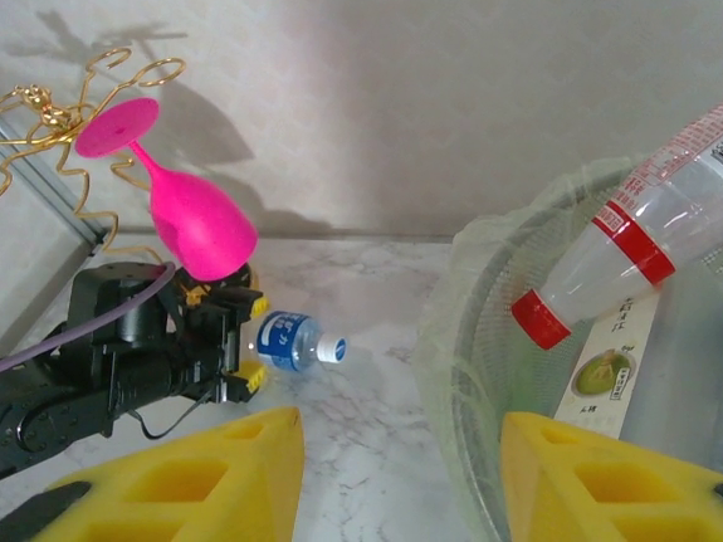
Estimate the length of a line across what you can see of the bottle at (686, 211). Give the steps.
True size ≈ 5.3 cm
Edges: (644, 161), (716, 248)
Apparent size = √((716 - 644)² + (248 - 161)²) = 113 px
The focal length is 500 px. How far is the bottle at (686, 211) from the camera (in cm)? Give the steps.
Depth = focal length · true size / apparent size = 500 · 5.3 / 113 = 23.5 cm
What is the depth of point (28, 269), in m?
0.79
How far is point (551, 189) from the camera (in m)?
0.28
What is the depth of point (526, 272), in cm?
25.9
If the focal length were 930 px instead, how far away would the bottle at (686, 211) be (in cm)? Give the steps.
Depth = focal length · true size / apparent size = 930 · 5.3 / 113 = 43.6 cm
